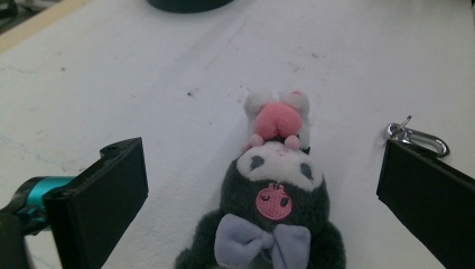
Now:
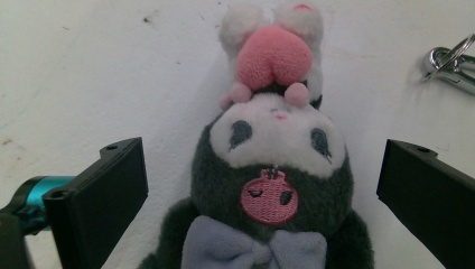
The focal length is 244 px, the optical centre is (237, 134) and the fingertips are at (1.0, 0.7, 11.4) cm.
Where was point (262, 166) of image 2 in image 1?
[270, 180]
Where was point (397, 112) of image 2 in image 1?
[367, 166]
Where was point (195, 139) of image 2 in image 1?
[219, 176]
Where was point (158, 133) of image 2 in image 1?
[192, 171]
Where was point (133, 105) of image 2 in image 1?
[176, 150]
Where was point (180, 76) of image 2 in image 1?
[211, 132]
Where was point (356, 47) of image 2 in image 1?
[336, 120]
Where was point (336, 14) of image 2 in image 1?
[322, 98]
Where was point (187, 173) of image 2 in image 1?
[211, 199]
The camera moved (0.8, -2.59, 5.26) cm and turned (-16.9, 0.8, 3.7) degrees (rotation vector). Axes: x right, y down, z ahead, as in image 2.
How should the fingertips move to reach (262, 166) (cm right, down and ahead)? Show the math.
In image 1: (270, 180)
Lens distortion: small
Without the rotation = (270, 180) rotated by (16.9, -0.8, -3.7) degrees = (267, 105)
Parallax in y = 105 - 166 = -61 px
Pixels from centre = 105 - 134 = -29 px
Depth = (focal length * move down - pixels from centre * move ahead) / parallax = (244 * (-2.59) - (-29) * 5.26) / (-61) = (-631.96 - (-152.54)) / (-61) = -479.42 / (-61) = 7.9 cm
Right of the camera = (x - centre x) * depth / focal length = (262 - 237) * 7.9 / 244 = 0.8 cm
Down from the camera = (y - centre y) * depth / focal length = (166 - 134) * 7.9 / 244 = 1.0 cm
Offset = (right, down, depth) - fingertips = (0.8, 1.0, 7.9) - (1.0, 0.7, 11.4) = (-0.2, 0.3, -3.5) cm
If I closed now, would that point be between the fingertips? maybe
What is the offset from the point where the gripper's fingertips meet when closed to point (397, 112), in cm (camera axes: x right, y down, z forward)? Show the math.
In image 1: (367, 166)
Lens distortion: small
Without the rotation = (367, 166) rotated by (16.9, -0.8, -3.7) degrees = (363, 85)
Parallax in x = 363 - 397 = -34 px
Pixels from centre = 363 - 237 = 126 px
Depth = (focal length * move right - pixels from centre * move ahead) / parallax = (244 * 0.8 - 126 * 5.26) / (-34) = (195.2 - 662.76) / (-34) = -467.56 / (-34) = 13.8 cm
Right of the camera = (x - centre x) * depth / focal length = (397 - 237) * 13.8 / 244 = 9.0 cm
Down from the camera = (y - centre y) * depth / focal length = (112 - 134) * 13.8 / 244 = -1.2 cm
Offset = (right, down, depth) - fingertips = (9.0, -1.2, 13.8) - (1.0, 0.7, 11.4) = (8.0, -1.9, 2.4) cm
If I closed now, would that point be between the fingertips? no
